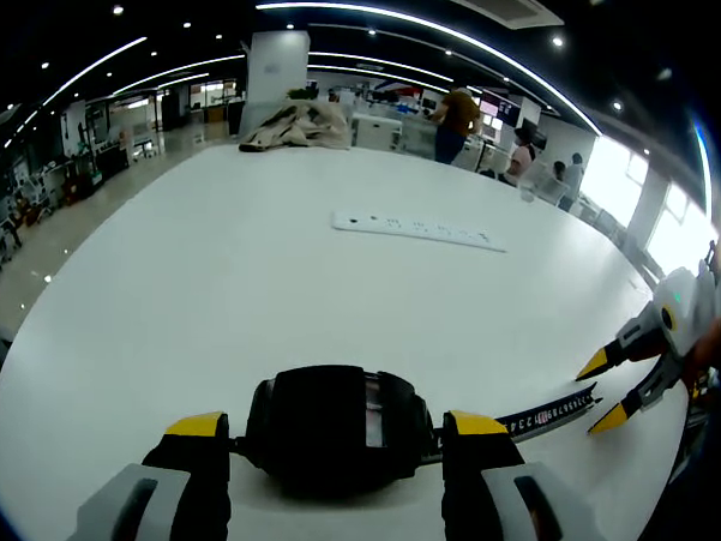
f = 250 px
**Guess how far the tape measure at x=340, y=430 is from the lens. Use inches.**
About 2.7 in.

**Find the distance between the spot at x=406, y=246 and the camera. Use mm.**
About 337 mm.

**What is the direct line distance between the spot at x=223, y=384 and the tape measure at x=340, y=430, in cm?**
About 12.7 cm.

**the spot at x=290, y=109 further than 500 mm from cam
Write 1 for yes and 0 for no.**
1

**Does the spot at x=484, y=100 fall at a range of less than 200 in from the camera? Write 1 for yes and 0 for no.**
1

